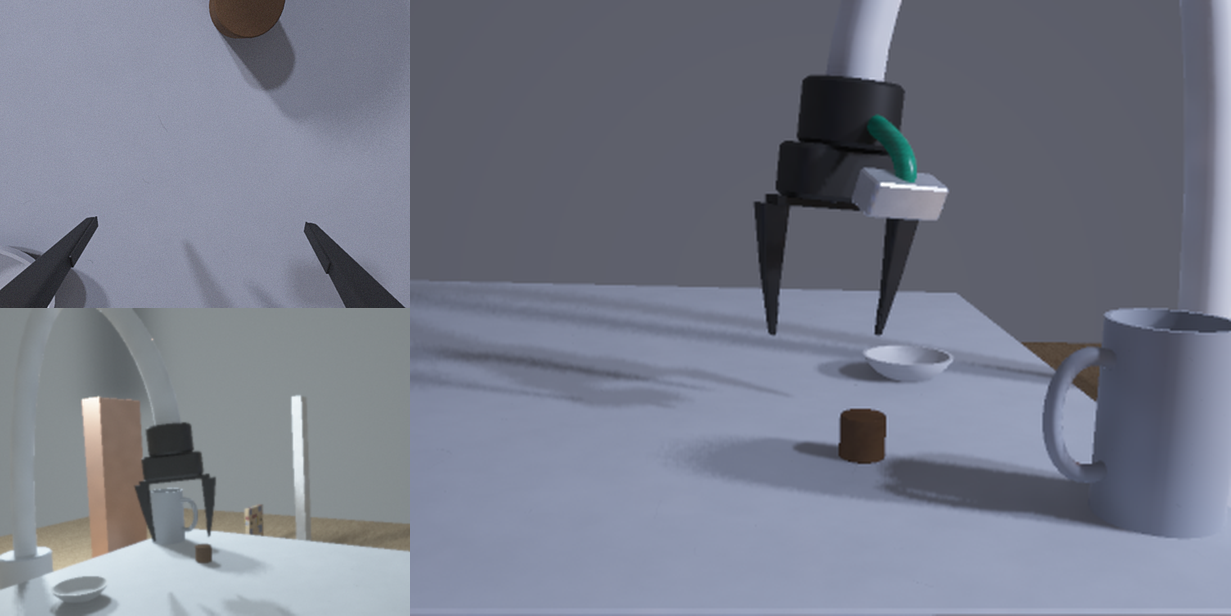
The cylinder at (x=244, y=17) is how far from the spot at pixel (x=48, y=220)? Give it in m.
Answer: 0.165 metres
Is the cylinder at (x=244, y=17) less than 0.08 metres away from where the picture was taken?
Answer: No
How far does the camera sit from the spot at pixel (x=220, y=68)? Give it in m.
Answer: 0.146 metres
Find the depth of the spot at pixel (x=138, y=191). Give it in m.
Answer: 0.171 metres
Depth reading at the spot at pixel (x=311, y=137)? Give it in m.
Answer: 0.164 metres
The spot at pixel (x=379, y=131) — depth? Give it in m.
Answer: 0.166 metres
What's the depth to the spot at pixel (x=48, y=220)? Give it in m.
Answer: 0.174 metres
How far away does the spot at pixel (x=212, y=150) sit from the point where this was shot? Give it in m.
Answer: 0.163 metres
